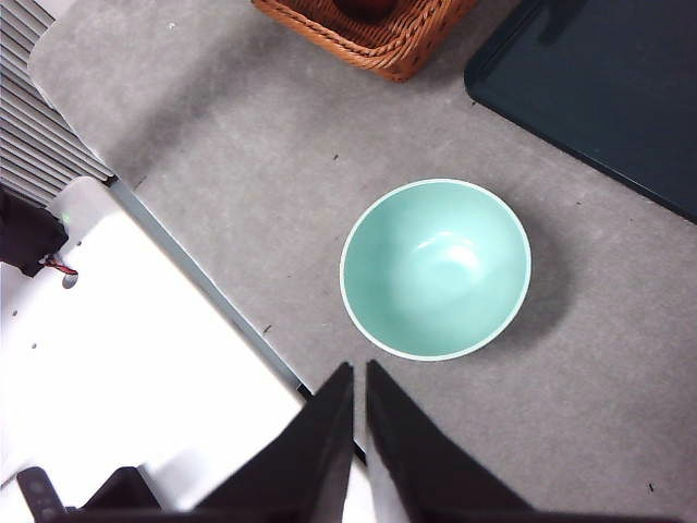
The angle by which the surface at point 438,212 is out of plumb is 25 degrees.
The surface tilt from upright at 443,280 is 88 degrees.
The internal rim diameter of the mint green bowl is 117 mm.
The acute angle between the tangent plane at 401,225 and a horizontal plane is 62 degrees.
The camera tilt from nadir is 28 degrees.
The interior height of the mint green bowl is 45 mm.
